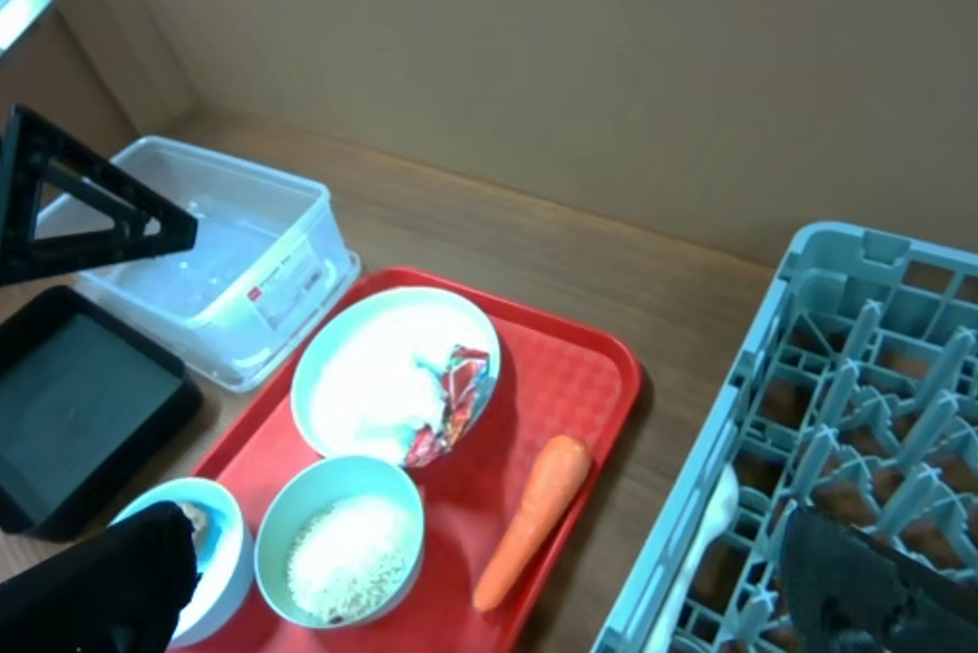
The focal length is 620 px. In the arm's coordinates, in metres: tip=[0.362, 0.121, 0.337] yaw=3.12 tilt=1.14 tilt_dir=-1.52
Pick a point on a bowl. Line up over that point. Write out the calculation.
Bowl: at (341, 479)
Spot straight below the gripper: below the image
Offset right in the image ≈ -0.162 m
Offset up in the image ≈ 0.168 m
Image right, in the arm's axes = (cos(yaw), sin(yaw)) = (cos(3.12), sin(3.12)) = (-1.000, 0.022)
Image up, in the arm's axes = (-sin(yaw), cos(yaw)) = (-0.022, -1.000)
Move = offset right × image right + offset up × image up = -0.162 × (-1.000, 0.022) + 0.168 × (-0.022, -1.000) = (0.158, -0.172) m
Goal = tip + move = (0.362, 0.121) + (0.158, -0.172) = (0.520, -0.051) m
Length of the move = √(0.158² + (-0.172)²) = 0.234 m
Lined up before moving (within 0.02 m)? 0.234 ≥ 0.02, so no
